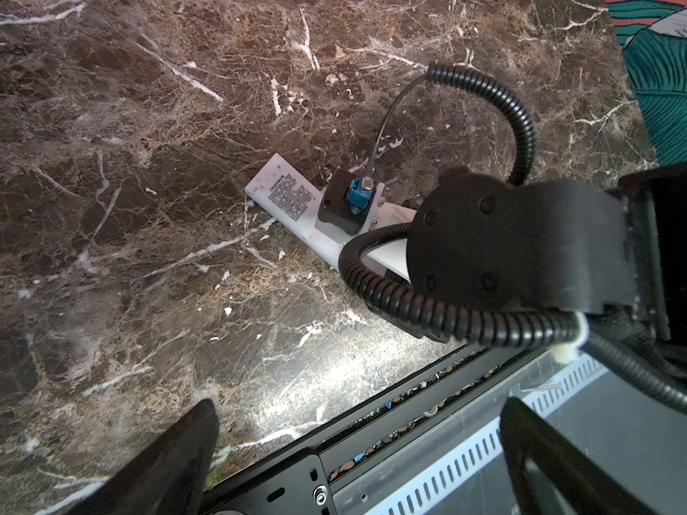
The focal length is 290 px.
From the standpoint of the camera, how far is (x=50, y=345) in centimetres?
23.9

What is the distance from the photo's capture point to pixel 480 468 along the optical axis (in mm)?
341

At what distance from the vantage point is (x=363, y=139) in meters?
0.34

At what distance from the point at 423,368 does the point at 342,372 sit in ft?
0.33

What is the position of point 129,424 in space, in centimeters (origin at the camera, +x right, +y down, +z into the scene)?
(-17.4, 12.8, 25.0)

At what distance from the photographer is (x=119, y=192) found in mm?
261

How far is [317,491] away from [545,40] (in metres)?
0.68

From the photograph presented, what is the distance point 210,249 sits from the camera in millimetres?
279

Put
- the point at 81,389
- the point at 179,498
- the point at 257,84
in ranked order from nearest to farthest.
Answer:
the point at 179,498
the point at 81,389
the point at 257,84

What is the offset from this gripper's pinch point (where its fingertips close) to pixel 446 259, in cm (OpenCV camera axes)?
(4.1, -4.7, 2.7)

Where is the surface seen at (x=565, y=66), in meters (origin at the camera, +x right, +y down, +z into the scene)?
(0.379, -0.305, 0.466)

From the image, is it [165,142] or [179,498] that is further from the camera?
[165,142]

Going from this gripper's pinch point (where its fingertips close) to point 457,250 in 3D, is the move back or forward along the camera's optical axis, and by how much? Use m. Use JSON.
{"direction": "forward", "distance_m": 0.023}

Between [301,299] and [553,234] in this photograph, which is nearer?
[553,234]

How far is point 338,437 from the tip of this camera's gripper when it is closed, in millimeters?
239

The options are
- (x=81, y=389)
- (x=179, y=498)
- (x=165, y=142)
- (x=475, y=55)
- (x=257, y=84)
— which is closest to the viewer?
(x=179, y=498)

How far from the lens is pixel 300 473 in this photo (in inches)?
10.99

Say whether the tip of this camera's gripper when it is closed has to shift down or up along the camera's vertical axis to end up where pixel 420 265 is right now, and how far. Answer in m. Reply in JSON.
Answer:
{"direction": "up", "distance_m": 0.044}

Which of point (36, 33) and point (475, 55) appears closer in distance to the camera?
point (36, 33)

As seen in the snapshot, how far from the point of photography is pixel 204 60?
292 millimetres

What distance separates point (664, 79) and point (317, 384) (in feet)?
2.72

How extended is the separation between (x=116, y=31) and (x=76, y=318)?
244 millimetres

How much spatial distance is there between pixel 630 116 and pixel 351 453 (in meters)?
0.72

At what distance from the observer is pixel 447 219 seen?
0.12 m

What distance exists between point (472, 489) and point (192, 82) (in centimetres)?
51.1

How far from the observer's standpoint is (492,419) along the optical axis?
35.2cm

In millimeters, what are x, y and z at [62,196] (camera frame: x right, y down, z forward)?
(-233, -48, 249)
